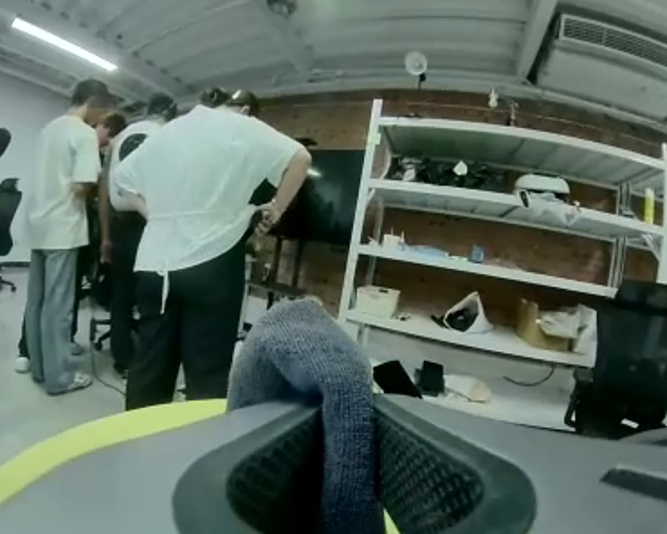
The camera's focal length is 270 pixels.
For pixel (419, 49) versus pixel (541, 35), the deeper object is pixel (419, 49).
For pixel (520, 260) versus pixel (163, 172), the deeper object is pixel (520, 260).
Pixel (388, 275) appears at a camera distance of 2.41 m.
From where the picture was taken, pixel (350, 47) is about 2.37 m away.
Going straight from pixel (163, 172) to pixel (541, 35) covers 2.60 m.
